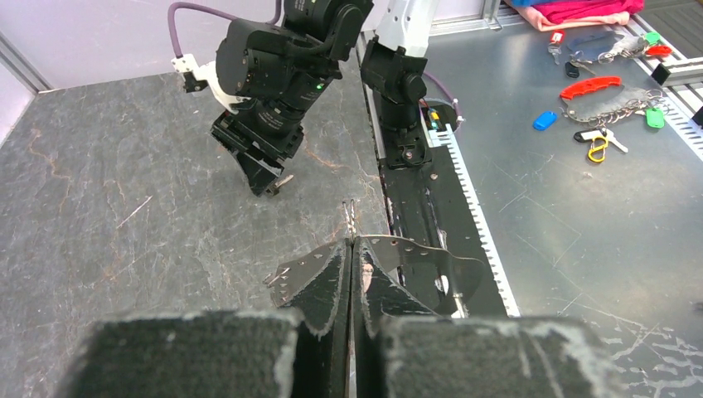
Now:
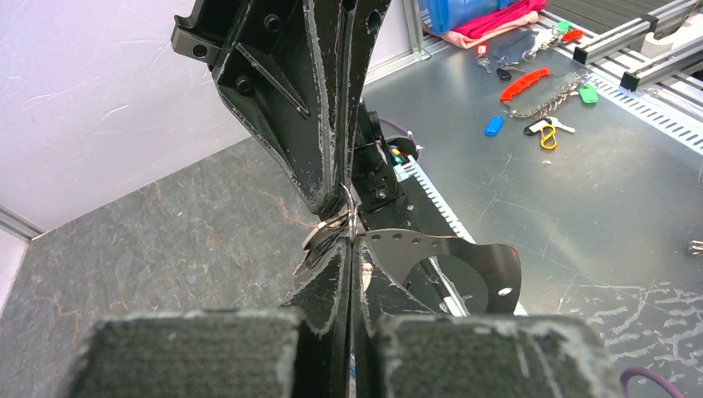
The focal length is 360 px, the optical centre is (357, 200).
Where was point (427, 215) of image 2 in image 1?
[448, 189]
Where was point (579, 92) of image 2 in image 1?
[645, 112]
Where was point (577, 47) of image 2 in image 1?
[661, 64]
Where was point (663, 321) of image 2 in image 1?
[654, 364]
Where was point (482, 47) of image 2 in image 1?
[558, 35]
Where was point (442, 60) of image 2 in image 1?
[511, 35]
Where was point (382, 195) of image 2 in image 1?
[409, 155]
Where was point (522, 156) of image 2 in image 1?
[564, 160]
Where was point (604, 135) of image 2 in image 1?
[657, 165]
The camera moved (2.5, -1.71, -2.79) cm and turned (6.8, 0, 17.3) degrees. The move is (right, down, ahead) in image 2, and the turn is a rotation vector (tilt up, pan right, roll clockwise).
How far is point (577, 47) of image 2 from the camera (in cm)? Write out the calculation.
Match in image 1: (661, 64)
Lens distortion: small
Corrected for the turn = (661, 64) rotated by (-6.8, 0, -17.3) degrees = (601, 32)
Shift in x = 601 - 577 = 24 px
Pixels from centre = 601 - 357 = 244 px
Depth = (focal length * move right - pixels from centre * move ahead) / shift = (360 * 2.5 - 244 * (-2.79)) / 24 = (900 - (-680.76)) / 24 = 1580.76 / 24 = 65.9 cm
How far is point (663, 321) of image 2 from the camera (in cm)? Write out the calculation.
Match in image 1: (654, 364)
Lens distortion: small
Corrected for the turn = (654, 364) rotated by (-6.8, 0, -17.3) degrees = (712, 315)
Shift in x = 712 - 663 = 49 px
Pixels from centre = 712 - 357 = 355 px
Depth = (focal length * move right - pixels from centre * move ahead) / shift = (360 * 2.5 - 355 * (-2.79)) / 49 = (900 - (-990.45)) / 49 = 1890.45 / 49 = 38.6 cm
